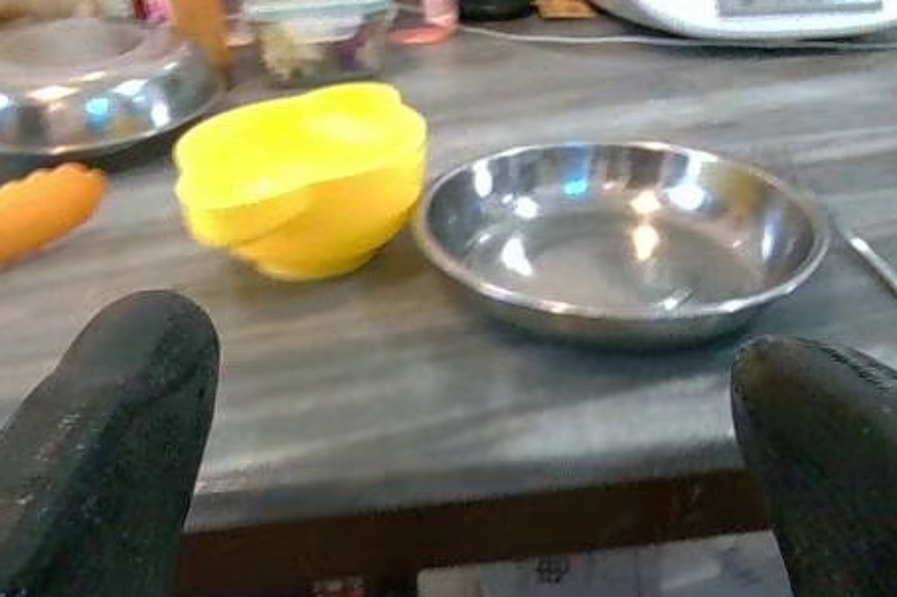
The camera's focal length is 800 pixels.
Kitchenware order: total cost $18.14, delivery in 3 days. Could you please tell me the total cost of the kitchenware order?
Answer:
The total cost of the kitchenware order is $18.14.
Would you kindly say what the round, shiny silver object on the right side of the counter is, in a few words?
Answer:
A shallow metal dish
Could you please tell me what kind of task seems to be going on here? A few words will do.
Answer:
Handling kitchen items on a counter
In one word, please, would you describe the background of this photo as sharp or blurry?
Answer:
Blurry
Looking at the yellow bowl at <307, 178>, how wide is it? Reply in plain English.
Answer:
Around 10.3 centimeters across.
